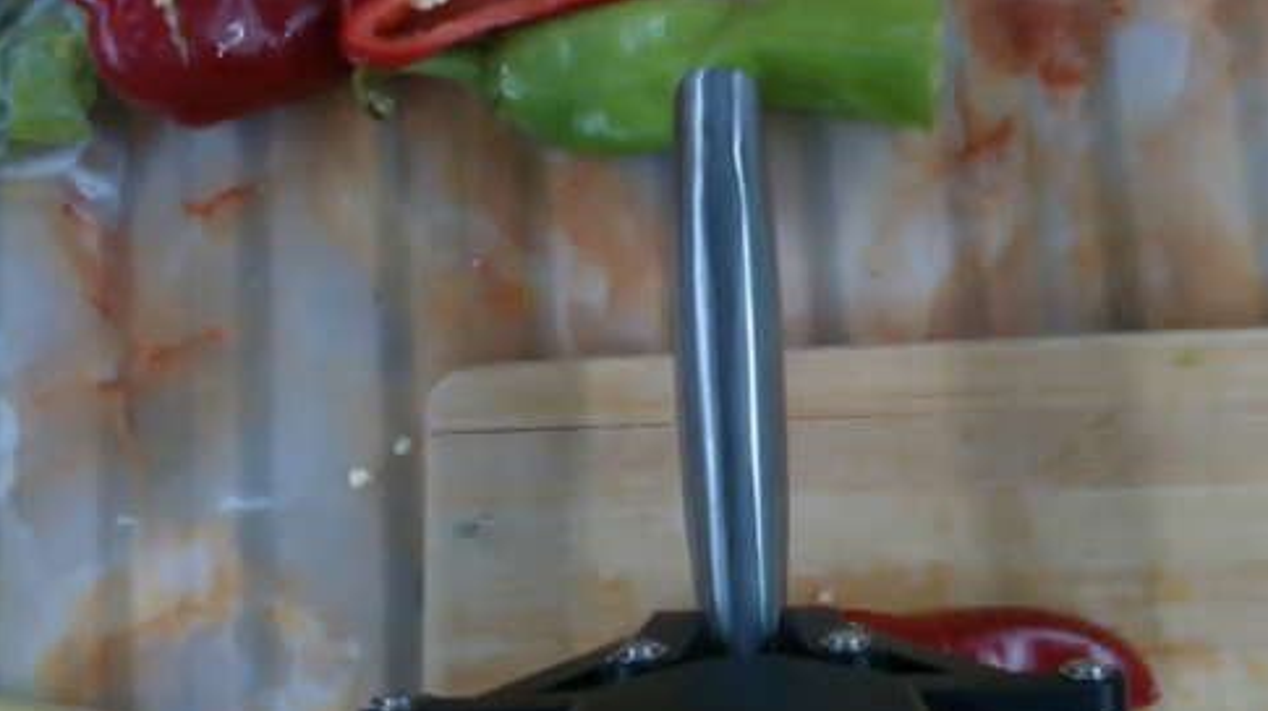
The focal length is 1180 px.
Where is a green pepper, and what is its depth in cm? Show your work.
Pixel: (835, 45)
Endpoints: (476, 89), (942, 47)
Apparent span = √((942 - 476)² + (89 - 47)²) = 468 px
Actual span ≈ 12.3 cm
Distance = focal length × actual span / apparent span = 1180 × 12.3 / 468 = 31.0 cm
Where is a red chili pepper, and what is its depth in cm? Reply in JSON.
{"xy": [213, 22], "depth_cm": 30.6}
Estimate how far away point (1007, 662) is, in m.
0.28
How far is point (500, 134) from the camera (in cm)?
33.9
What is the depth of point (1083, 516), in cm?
29.8
